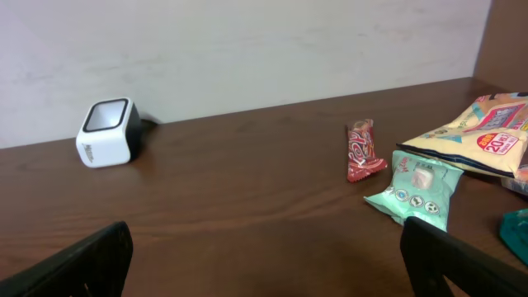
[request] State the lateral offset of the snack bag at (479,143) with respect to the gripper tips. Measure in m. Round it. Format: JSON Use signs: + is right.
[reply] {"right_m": 0.27}
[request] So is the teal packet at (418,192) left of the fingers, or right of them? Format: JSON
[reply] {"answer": "right"}
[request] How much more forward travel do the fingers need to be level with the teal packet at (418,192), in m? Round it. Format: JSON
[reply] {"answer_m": 0.18}
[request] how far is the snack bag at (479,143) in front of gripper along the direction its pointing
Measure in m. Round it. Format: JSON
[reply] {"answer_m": 0.23}
